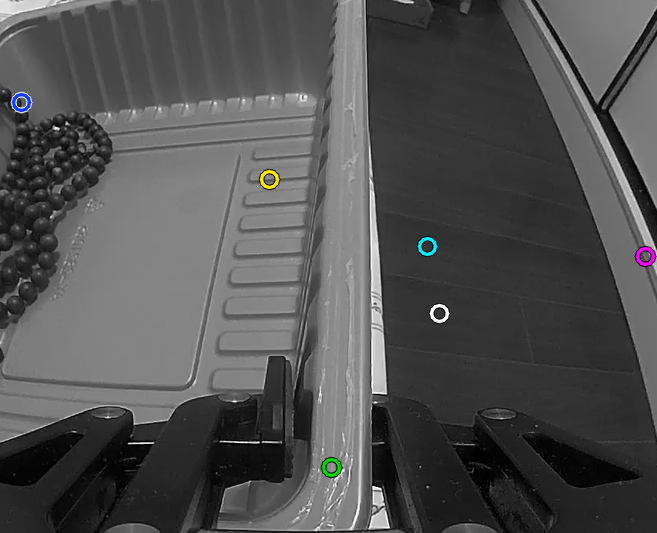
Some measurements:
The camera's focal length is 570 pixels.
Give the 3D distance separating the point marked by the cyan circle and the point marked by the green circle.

39.1 inches

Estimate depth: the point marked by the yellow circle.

9.9 inches

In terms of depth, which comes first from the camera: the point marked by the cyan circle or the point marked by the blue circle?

The point marked by the blue circle

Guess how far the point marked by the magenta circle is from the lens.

41.8 inches

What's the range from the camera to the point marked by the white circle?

38.9 inches

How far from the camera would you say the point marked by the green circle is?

3.9 inches

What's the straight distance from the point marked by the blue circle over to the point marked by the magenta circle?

44.6 inches

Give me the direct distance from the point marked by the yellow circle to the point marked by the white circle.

30.6 inches

